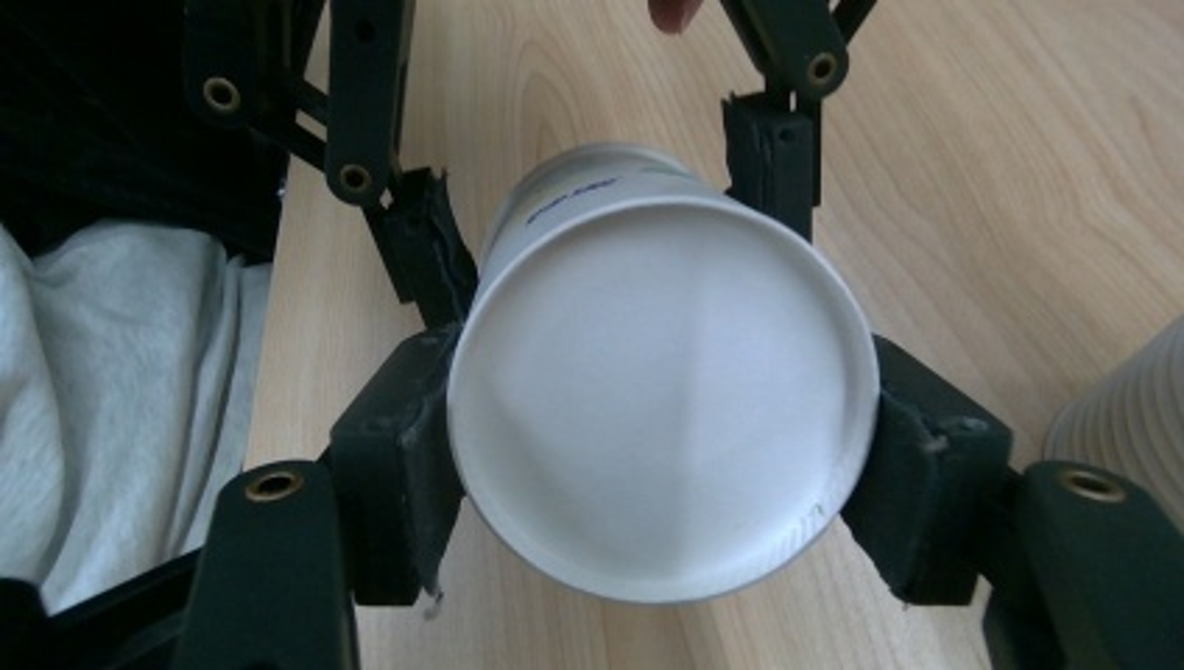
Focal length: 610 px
Quick one: is the white paper cup at 663,383 under 3 centimetres wide?
=> No
What's the z-distance of the white paper cup at 663,383 from the camera? Use cm. Round it. Digits only.
=> 7
